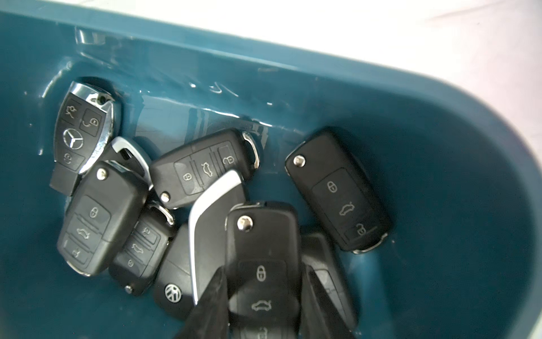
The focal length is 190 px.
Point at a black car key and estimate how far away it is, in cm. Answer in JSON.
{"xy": [328, 177], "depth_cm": 10.1}
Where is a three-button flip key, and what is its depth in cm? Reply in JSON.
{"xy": [262, 266], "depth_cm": 7.7}
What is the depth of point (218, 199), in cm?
10.1
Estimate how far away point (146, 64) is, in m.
0.093
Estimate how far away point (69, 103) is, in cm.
12.1
